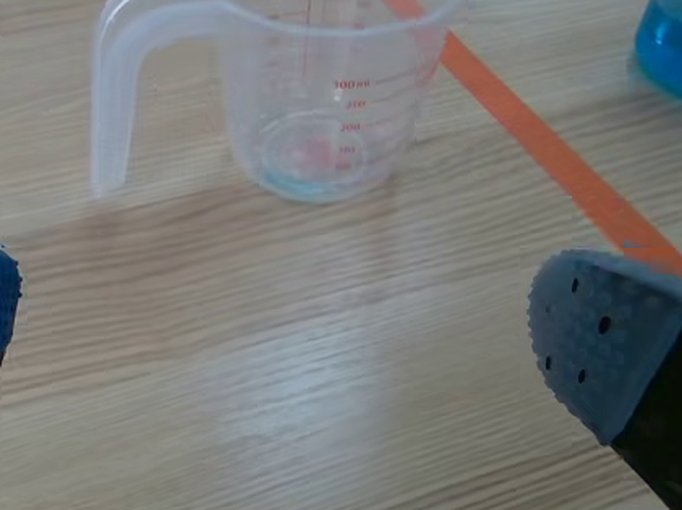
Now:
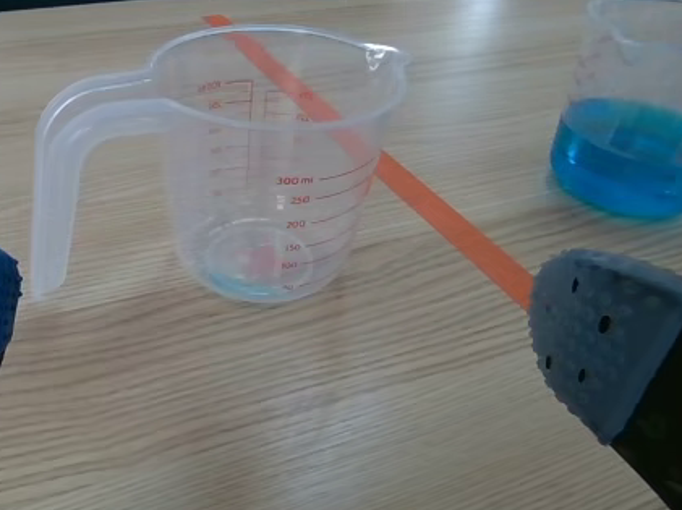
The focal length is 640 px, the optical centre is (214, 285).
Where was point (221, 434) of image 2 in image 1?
[271, 329]
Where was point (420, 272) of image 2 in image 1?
[477, 169]
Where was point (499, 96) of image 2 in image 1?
out of view
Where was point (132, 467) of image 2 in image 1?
[189, 357]
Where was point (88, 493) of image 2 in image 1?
[150, 379]
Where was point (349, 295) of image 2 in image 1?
[402, 192]
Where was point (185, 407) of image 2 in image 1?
[238, 302]
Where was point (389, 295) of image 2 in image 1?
[443, 193]
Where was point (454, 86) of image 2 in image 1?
out of view
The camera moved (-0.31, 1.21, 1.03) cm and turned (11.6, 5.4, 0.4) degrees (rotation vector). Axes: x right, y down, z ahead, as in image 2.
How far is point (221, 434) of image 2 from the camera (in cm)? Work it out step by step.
In image 1: (271, 329)
Lens distortion: small
Without the rotation = (271, 329) rotated by (-11.6, -5.4, -0.4) degrees = (212, 462)
Parallax in y = 462 - 434 = 28 px
Pixels from centre = 462 - 285 = 177 px
Depth = (focal length × move down - pixels from centre × move ahead) / parallax = (640 × 1.21 - 177 × 1.03) / 28 = (774.4 - 182.31) / 28 = 592.09 / 28 = 21.1 cm
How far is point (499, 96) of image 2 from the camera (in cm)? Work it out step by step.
In image 1: out of view, so can't triangulate
Depth by eye ≈ 43.7 cm
